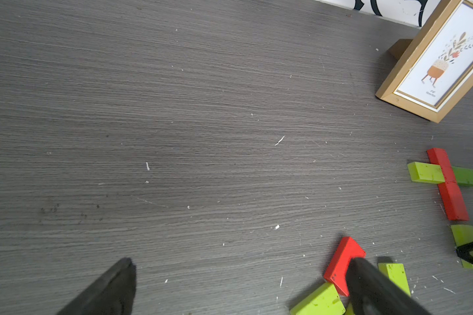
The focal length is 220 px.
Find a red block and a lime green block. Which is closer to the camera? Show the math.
Red block: pixel (349, 250), depth ≈ 28.4 cm
Lime green block: pixel (463, 232), depth ≈ 36.6 cm
Depths: 28.4 < 36.6
Answer: red block
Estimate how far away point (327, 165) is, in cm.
34.1
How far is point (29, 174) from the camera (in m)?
0.23
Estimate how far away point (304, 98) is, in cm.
38.1
